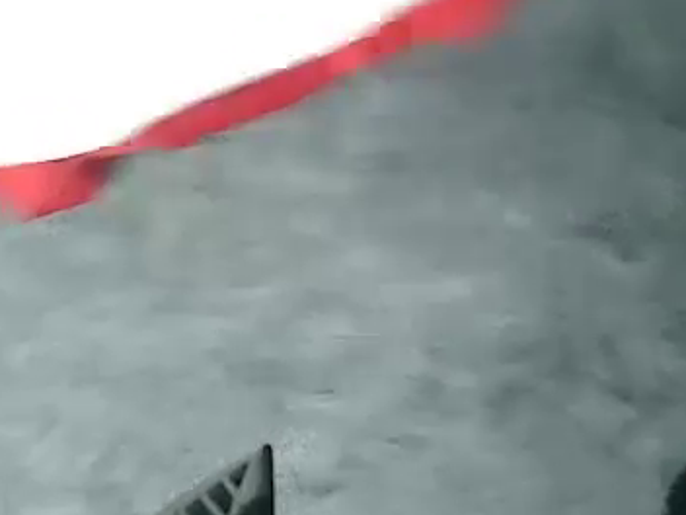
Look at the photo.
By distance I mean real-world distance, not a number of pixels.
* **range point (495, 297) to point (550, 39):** 5.4 centimetres
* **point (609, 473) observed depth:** 22.0 centimetres
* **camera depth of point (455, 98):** 17.5 centimetres
